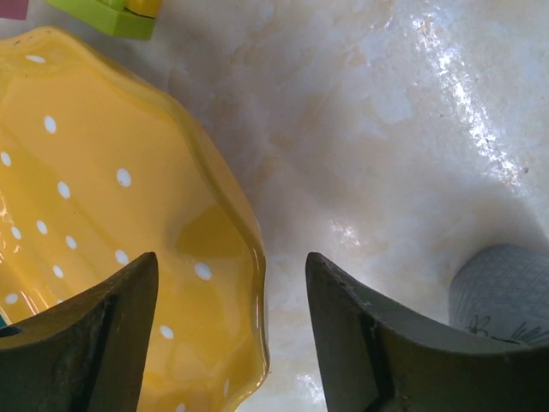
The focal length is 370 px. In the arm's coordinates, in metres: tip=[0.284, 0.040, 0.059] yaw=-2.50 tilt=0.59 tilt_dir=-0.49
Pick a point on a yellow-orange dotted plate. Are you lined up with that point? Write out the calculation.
Yellow-orange dotted plate: pixel (86, 180)
Spot straight below the gripper: (232, 259)
Error right in the image ~ -0.067 m
Error up in the image ~ 0.027 m
Image right, in the arm's axes = (cos(yaw), sin(yaw)) = (cos(-2.50), sin(-2.50)) = (-0.801, -0.598)
Image up, in the arm's axes = (-sin(yaw), cos(yaw)) = (0.598, -0.801)
Move = error right * image right + error up * image up = -0.067 * (-0.801, -0.598) + 0.027 * (0.598, -0.801) = (0.070, 0.018) m
Target = tip + move = (0.284, 0.040) + (0.070, 0.018) = (0.354, 0.058) m
Length of the move = sqrt(0.070**2 + 0.018**2) = 0.072 m
Lined up (within 0.02 m)? 0.072 >= 0.02, so no
